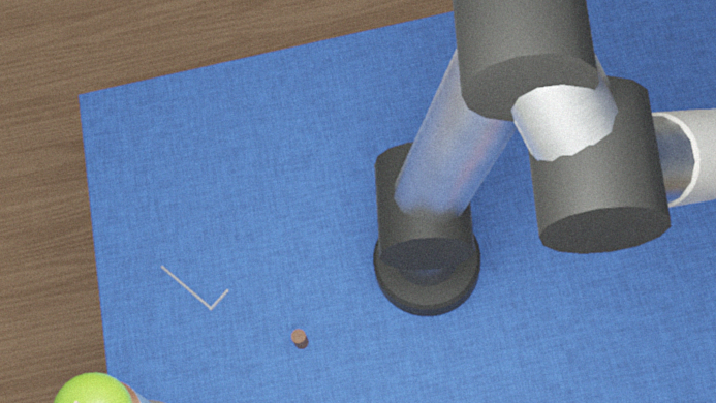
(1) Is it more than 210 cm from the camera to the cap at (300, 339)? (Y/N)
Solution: N
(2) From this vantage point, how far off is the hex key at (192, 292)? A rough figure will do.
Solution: 112 cm
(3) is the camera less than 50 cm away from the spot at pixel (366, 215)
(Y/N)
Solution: N
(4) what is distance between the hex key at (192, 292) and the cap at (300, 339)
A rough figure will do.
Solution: 14 cm
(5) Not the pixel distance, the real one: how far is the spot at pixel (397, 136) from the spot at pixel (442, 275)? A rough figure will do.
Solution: 20 cm
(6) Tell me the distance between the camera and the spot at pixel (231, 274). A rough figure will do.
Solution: 113 cm
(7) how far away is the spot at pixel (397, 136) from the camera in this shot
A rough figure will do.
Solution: 118 cm
